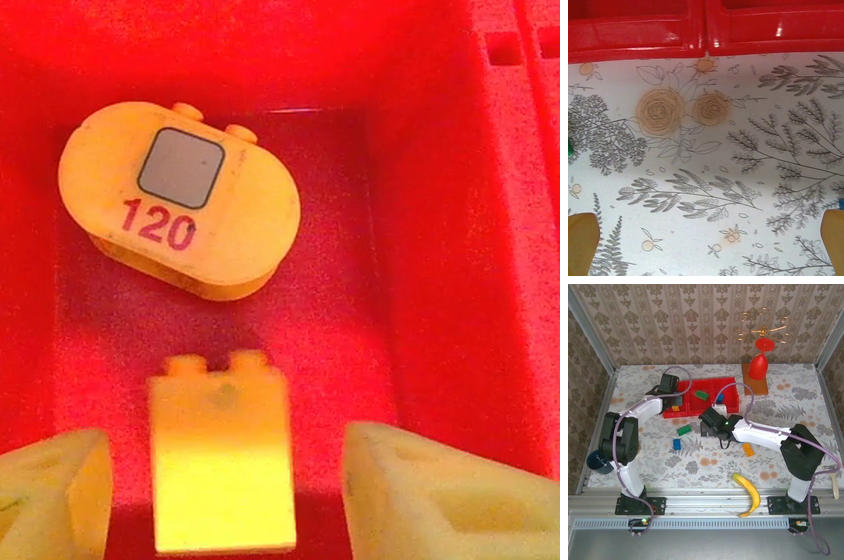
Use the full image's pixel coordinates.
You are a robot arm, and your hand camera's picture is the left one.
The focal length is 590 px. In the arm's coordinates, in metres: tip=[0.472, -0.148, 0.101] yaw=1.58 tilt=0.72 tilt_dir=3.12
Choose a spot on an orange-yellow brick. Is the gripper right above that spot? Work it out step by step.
Orange-yellow brick: pixel (223, 489)
Where the gripper would land: (221, 441)
Gap right in the image ≈ 0.001 m
Gap up in the image ≈ -0.010 m
Image right, in the arm's axes = (cos(yaw), sin(yaw)) = (cos(1.58), sin(1.58)) = (-0.009, 1.000)
Image up, in the arm's axes = (-sin(yaw), cos(yaw)) = (-1.000, -0.009)
Move = gap right × image right + gap up × image up = 0.001 × (-0.009, 1.000) + (-0.010) × (-1.000, -0.009) = (0.010, 0.001) m
New position = tip + move = (0.472, -0.148) + (0.010, 0.001) = (0.482, -0.147) m
Length of the move = √(0.010² + 0.001²) = 0.010 m
Lined up (within 0.02 m)? 0.010 < 0.02, so yes
